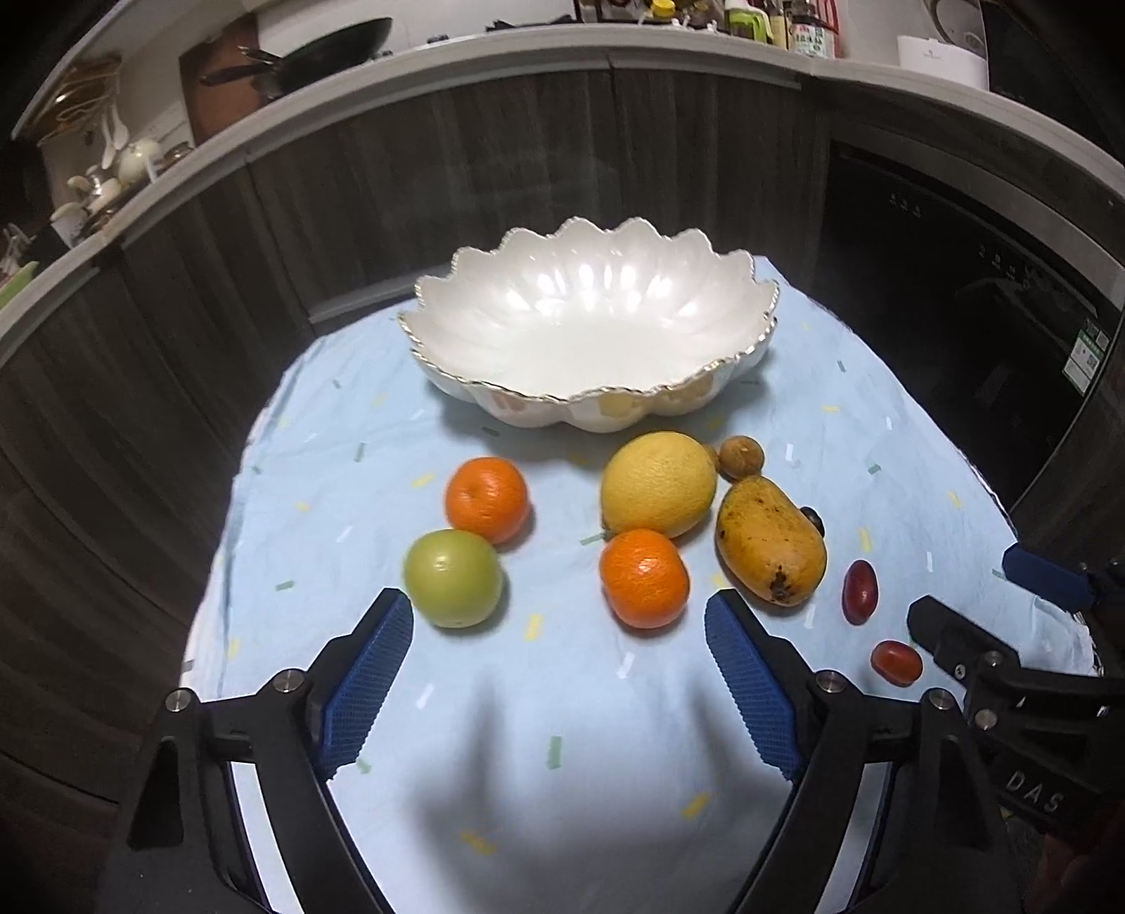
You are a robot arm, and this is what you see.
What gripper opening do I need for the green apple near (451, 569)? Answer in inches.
about 1.8 inches
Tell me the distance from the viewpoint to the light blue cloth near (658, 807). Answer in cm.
about 13.5 centimeters
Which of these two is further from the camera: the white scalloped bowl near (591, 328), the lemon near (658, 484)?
the white scalloped bowl
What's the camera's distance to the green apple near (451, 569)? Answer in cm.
about 18.0 centimeters
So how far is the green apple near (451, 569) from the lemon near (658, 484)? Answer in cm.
about 10.0 centimeters
